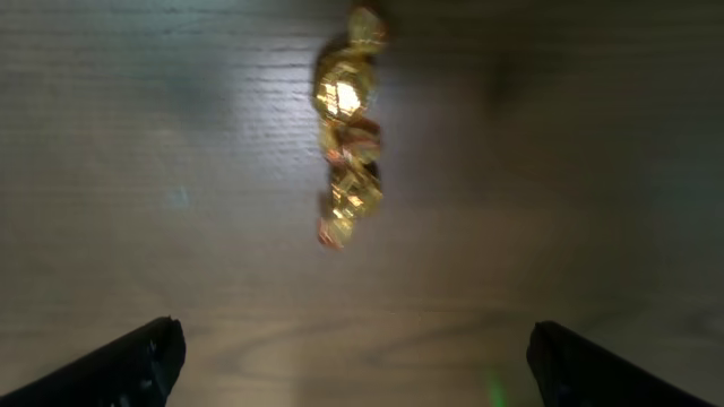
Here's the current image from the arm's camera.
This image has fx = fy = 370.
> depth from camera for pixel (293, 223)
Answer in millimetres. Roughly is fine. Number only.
180
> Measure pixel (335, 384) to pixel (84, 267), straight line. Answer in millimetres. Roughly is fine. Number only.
177
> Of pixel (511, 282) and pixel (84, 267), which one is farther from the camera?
pixel (511, 282)
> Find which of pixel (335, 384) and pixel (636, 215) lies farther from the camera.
pixel (335, 384)
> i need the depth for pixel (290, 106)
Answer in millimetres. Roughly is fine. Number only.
146
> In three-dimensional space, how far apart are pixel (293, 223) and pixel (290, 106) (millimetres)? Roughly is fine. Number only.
58
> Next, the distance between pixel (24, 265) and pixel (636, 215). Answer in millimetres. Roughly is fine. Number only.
314
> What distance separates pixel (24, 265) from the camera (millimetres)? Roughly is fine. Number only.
177
